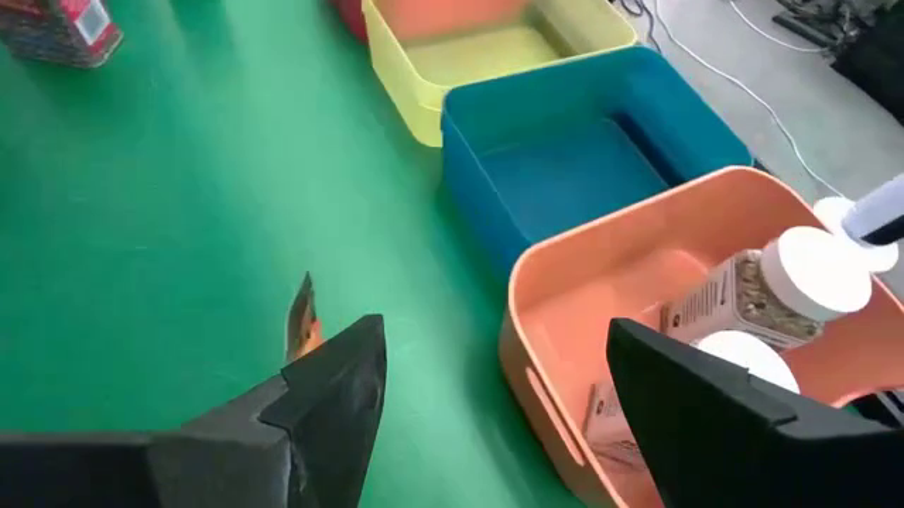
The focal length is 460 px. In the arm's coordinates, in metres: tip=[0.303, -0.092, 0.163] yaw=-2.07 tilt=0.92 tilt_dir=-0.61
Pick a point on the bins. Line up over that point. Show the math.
Bins: pixel (593, 155)
Going straight down, the gripper lands at: (435, 449)
Gap right in the image ≈ 0.121 m
Gap up in the image ≈ 0.225 m
Image right, in the arm's axes = (cos(yaw), sin(yaw)) = (cos(-2.07), sin(-2.07)) = (-0.479, -0.878)
Image up, in the arm's axes = (-sin(yaw), cos(yaw)) = (0.878, -0.479)
Move = gap right × image right + gap up × image up = 0.121 × (-0.479, -0.878) + 0.225 × (0.878, -0.479) = (0.140, -0.214) m
New position = tip + move = (0.303, -0.092) + (0.140, -0.214) = (0.443, -0.306) m
Distance to move = √(0.140² + (-0.214)²) = 0.256 m
Lined up already (within 0.02 m)? 0.256 ≥ 0.02, so no
